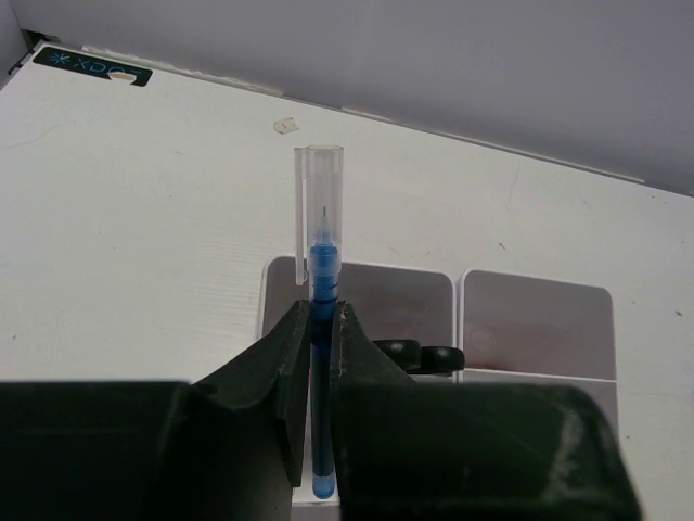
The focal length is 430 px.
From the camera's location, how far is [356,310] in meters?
0.23

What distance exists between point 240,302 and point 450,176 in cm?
29.2

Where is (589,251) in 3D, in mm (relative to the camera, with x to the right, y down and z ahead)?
(282, -15, 475)

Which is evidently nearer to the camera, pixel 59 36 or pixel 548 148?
pixel 59 36

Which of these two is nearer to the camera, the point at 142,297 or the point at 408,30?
the point at 142,297

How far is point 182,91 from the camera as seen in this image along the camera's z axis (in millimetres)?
460

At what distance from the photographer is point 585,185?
1.812ft

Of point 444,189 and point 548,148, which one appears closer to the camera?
point 444,189

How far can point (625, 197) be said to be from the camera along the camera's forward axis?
561 mm

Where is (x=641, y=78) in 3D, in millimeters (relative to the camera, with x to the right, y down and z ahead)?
(364, -224, 507)

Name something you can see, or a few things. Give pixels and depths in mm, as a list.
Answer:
- white divided tray (521, 326): 260 mm
- thin blue pen (321, 259): 132 mm

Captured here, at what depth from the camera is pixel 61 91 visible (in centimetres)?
41.6

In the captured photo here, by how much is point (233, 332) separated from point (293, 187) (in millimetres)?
167

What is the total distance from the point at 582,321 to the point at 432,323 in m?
0.10

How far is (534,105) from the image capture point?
21.28 inches

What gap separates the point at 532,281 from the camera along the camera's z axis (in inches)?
9.09

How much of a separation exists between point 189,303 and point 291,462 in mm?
258

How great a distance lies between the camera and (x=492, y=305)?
0.791 feet
